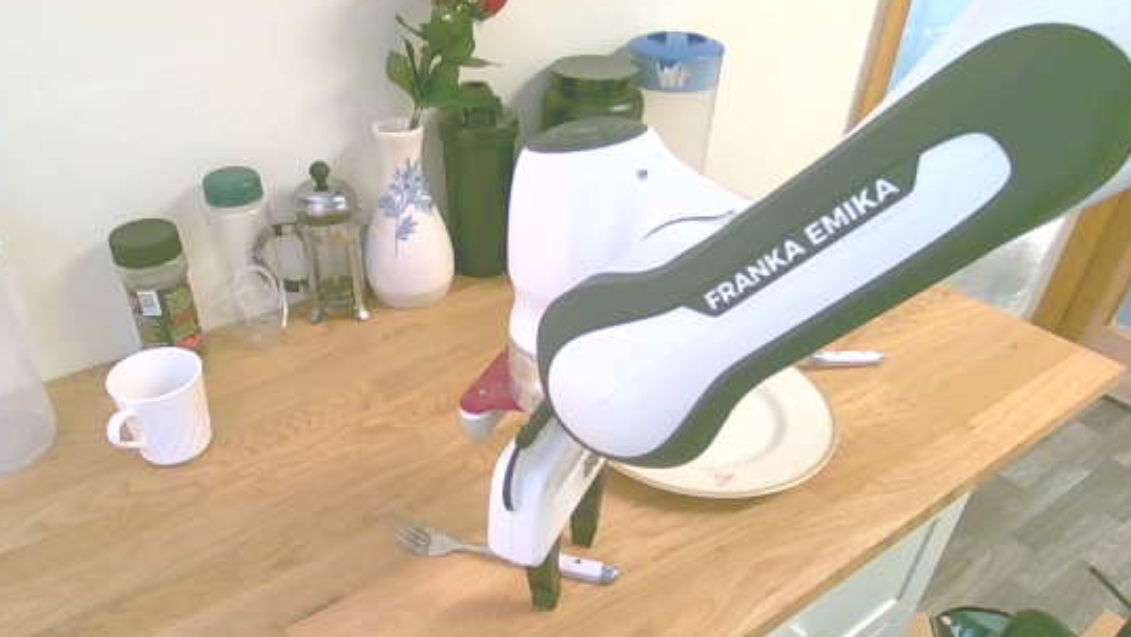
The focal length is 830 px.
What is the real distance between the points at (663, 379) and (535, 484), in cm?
15.6
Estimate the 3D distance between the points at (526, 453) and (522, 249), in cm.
11.9
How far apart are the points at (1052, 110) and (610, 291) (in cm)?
16.8
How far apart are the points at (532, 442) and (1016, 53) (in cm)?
30.1
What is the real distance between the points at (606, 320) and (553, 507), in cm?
18.9
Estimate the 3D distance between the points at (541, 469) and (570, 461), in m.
0.05
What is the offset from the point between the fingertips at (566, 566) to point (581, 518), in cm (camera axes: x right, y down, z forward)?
1.4, -3.5, 1.9
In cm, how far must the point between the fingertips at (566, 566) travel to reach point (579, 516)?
4.3
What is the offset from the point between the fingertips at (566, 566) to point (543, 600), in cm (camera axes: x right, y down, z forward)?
-2.2, 1.6, -4.2
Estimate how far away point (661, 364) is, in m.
0.35
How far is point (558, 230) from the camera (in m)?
0.45
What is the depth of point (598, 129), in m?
0.45
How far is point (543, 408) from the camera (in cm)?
51.1
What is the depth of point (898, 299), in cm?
30.6
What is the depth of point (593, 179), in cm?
43.3
